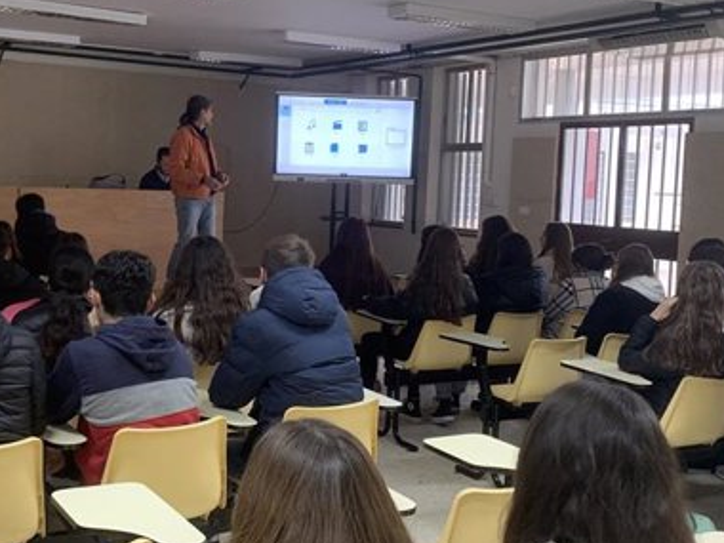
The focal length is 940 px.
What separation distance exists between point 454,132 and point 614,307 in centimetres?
516

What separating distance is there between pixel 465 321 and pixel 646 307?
1086 mm

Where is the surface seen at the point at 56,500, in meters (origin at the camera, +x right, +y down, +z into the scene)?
(-0.76, 0.57, 2.30)

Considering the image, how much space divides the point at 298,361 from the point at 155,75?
7.99 m

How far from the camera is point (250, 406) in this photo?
383 cm

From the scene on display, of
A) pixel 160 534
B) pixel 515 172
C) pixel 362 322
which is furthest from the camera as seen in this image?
pixel 515 172

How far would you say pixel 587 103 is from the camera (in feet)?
27.5

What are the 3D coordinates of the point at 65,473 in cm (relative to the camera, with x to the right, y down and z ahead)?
(-112, 76, 349)

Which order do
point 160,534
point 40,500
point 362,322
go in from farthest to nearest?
point 362,322 → point 40,500 → point 160,534

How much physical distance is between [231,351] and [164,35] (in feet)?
20.1

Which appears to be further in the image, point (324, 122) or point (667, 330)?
point (324, 122)

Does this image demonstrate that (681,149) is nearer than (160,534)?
No

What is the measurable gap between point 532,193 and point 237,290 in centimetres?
520

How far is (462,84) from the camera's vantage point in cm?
988

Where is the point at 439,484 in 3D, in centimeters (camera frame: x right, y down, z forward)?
(37, 104, 465)

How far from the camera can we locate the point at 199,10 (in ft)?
24.8

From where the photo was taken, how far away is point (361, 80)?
11.1 m

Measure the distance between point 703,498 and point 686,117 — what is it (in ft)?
12.4

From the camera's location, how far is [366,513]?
43.6 inches

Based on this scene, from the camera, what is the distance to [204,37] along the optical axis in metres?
9.02

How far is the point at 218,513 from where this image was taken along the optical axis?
317cm

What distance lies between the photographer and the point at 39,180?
33.2ft

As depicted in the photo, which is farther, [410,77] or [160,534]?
[410,77]
